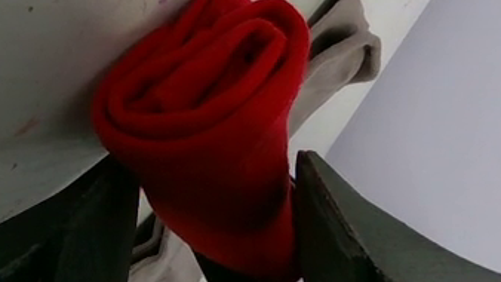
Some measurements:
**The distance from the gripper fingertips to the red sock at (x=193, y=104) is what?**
It measures 3.3 centimeters.

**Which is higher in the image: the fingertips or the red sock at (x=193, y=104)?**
The red sock at (x=193, y=104) is higher in the image.

